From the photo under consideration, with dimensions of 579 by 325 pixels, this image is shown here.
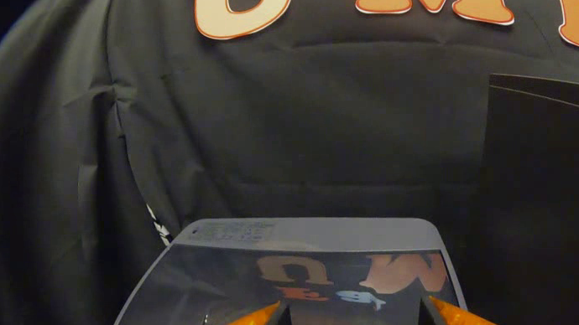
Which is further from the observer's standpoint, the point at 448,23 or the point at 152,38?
the point at 152,38

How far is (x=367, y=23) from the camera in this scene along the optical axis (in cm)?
53.0

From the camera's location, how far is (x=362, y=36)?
0.55 metres

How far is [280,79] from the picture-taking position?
0.64 m

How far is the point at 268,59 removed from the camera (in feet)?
2.08

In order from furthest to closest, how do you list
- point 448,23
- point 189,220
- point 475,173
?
point 189,220, point 475,173, point 448,23

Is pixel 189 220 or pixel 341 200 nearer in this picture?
pixel 341 200

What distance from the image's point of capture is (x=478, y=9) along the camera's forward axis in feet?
1.41

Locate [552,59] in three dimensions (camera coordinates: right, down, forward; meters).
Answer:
(0.614, -0.347, 0.400)

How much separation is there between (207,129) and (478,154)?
2.387 ft

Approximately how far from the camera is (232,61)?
2.188 ft

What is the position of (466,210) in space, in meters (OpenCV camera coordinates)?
(0.465, 0.138, 0.610)

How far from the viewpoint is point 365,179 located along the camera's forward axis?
0.67m

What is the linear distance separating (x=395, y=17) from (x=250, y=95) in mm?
410

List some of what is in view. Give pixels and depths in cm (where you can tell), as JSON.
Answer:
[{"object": "wall", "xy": [312, 121], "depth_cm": 65.6}, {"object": "washer", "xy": [312, 264]}]

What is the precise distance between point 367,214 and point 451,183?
242 millimetres

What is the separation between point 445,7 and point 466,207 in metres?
0.59

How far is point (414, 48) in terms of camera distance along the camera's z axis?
521 millimetres
